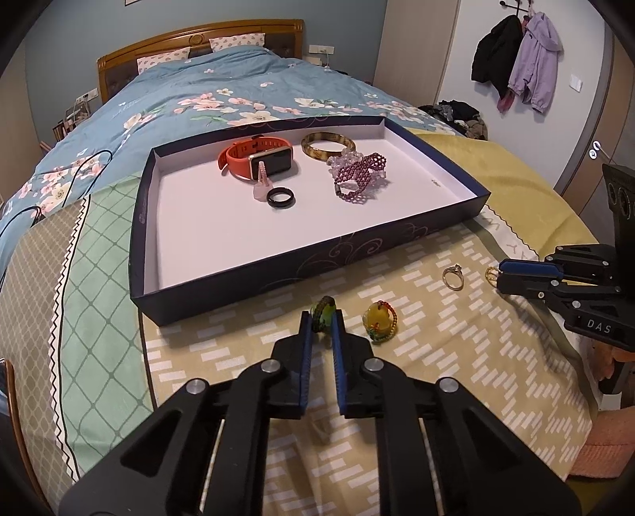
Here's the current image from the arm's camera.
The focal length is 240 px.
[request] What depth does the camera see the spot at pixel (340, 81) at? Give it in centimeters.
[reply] 97.9 centimeters
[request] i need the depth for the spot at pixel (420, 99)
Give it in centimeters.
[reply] 169.6 centimeters
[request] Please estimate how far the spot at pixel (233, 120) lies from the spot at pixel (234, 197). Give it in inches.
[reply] 14.2 inches
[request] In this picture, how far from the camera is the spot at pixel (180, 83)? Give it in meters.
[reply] 0.765 meters
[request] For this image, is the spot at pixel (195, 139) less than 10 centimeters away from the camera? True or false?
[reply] false
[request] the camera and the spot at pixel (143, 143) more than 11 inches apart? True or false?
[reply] true
